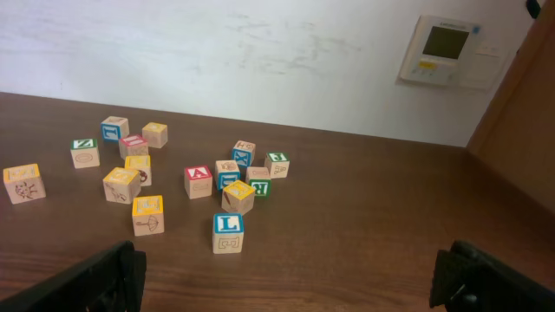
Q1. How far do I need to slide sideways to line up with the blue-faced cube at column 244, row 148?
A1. Left: 5.2 centimeters

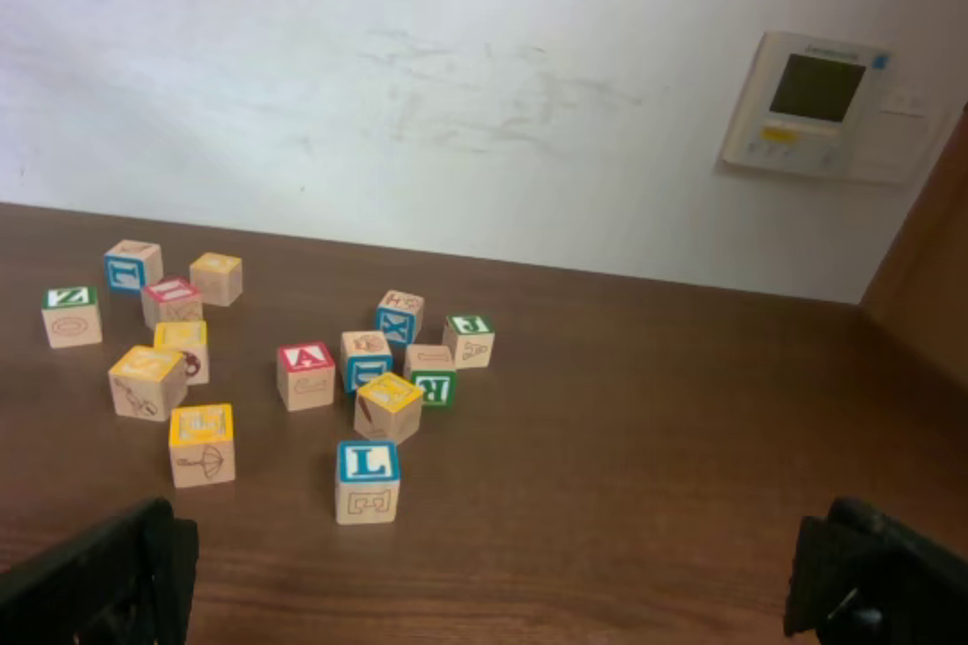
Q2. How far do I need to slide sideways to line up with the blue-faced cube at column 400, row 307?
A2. Left: 5.2 centimeters

